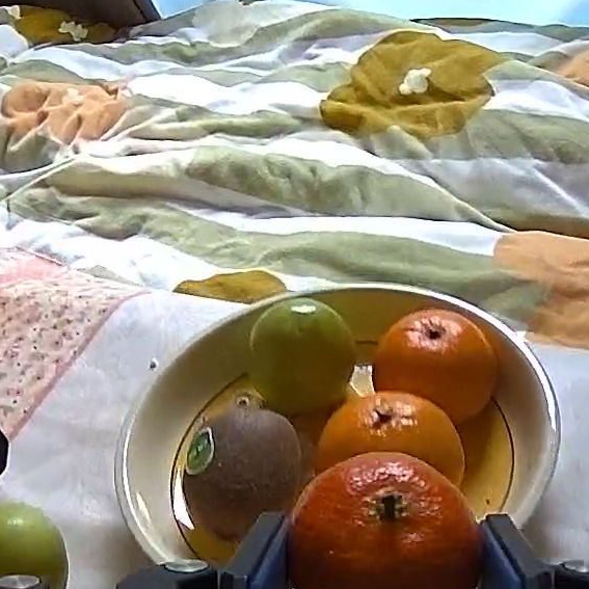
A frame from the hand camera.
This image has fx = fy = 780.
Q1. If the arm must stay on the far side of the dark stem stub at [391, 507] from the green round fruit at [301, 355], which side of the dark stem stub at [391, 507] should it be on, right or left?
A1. right

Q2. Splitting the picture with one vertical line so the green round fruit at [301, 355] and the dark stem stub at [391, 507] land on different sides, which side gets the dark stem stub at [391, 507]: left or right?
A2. right

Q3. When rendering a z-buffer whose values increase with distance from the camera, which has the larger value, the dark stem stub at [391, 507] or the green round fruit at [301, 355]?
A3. the green round fruit

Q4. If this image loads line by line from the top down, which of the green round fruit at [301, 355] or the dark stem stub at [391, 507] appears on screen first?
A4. the green round fruit

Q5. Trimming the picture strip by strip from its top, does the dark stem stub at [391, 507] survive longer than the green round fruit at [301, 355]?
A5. yes

